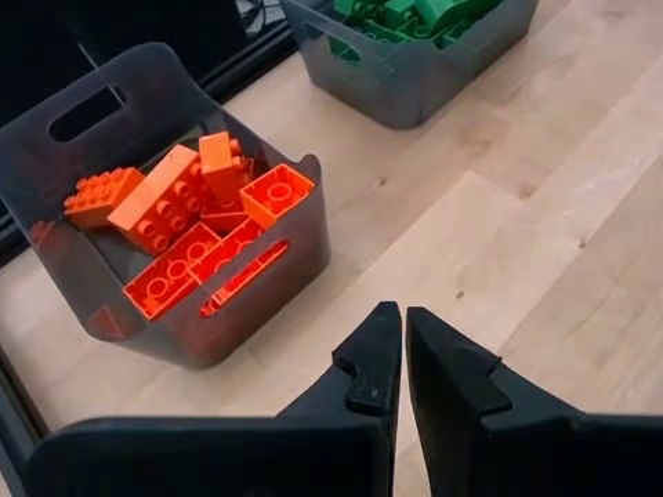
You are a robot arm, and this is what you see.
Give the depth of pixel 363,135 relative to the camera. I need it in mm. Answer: 350 mm
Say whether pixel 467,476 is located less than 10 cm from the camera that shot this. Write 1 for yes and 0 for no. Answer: 1
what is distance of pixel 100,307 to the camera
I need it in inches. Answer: 10.3 in
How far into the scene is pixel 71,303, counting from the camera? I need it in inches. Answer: 8.5 in
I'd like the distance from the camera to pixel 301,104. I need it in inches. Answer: 15.0 in
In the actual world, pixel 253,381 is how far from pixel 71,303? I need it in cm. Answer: 10.6 cm
